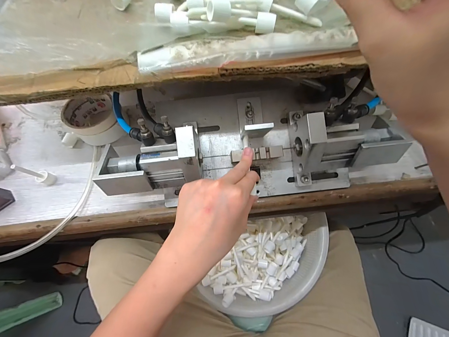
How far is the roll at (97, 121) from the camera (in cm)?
34.1
